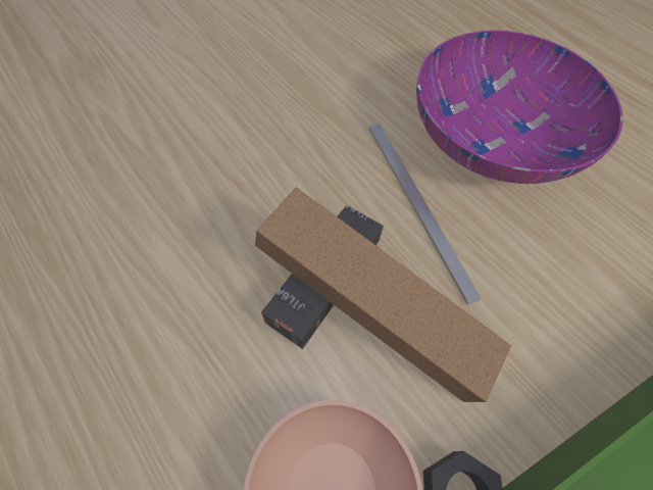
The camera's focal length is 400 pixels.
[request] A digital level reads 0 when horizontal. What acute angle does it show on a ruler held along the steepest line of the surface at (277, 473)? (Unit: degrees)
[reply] 46
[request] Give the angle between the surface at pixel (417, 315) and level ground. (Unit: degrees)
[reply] 13
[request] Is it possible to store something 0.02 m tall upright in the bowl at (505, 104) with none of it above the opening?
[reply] Yes
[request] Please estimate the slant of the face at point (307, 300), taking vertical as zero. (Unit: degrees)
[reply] 90
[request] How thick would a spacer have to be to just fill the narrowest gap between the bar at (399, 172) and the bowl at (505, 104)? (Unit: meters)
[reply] 0.03
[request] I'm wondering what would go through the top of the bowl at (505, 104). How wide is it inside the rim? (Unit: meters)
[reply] 0.16
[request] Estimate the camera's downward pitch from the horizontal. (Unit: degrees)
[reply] 62
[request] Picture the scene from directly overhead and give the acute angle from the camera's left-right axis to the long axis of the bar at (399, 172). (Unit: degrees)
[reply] 70
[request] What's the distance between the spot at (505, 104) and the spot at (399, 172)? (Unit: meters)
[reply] 0.13
